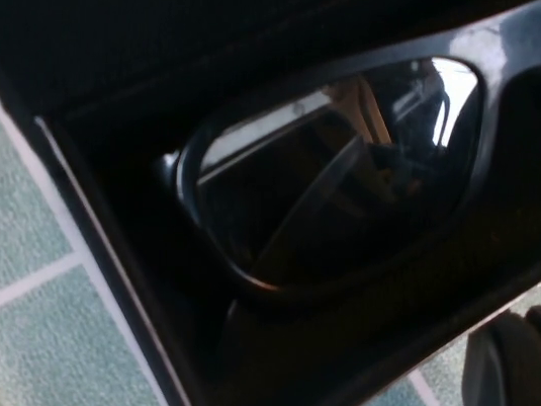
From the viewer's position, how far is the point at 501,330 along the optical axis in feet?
0.326

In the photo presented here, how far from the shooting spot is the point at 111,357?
12.8 centimetres

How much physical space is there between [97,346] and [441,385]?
0.076 meters

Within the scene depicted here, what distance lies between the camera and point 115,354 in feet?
0.421

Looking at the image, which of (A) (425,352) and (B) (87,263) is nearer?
(A) (425,352)

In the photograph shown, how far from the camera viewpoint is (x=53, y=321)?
128mm

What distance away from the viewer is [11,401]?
12.3 cm

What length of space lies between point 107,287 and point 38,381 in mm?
23

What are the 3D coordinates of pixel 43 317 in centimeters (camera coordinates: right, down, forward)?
(-4.7, 2.4, 12.8)

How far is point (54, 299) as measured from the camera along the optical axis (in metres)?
0.129

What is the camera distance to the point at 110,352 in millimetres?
128

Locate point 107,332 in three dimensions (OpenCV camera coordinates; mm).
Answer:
(-34, 27, 129)

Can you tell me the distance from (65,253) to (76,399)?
30mm

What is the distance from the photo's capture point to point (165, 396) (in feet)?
0.419

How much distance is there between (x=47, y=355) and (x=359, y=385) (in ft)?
0.222

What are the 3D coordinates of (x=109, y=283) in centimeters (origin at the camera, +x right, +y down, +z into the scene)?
(-3.4, 1.7, 13.1)

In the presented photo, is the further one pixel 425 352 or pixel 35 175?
pixel 35 175

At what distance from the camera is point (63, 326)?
0.421 feet

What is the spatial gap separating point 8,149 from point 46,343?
4.3 centimetres

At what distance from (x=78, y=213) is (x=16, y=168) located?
0.053 ft
